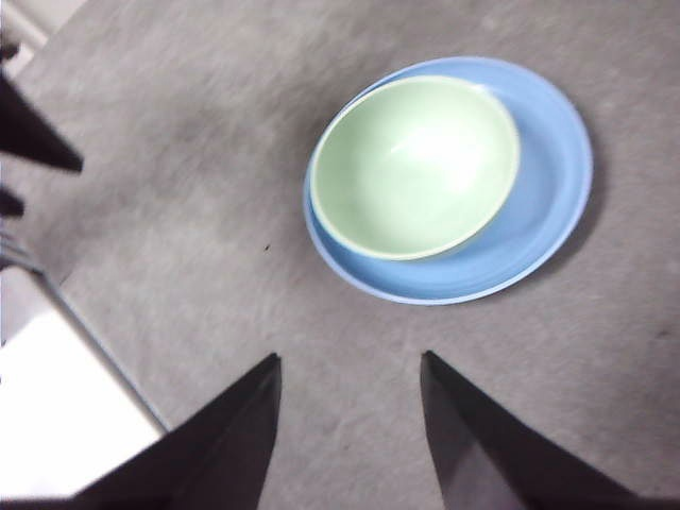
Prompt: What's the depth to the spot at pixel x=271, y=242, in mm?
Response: Approx. 393 mm.

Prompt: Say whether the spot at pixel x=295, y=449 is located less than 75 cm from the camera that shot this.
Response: Yep.

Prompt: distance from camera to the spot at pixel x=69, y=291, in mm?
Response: Approx. 445 mm.

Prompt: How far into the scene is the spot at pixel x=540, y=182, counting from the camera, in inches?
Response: Approx. 13.0 in.

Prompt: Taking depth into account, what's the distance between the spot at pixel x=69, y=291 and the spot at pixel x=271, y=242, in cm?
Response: Approx. 20.6 cm.

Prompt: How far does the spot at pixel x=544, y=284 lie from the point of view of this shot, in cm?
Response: Approx. 30.9 cm.

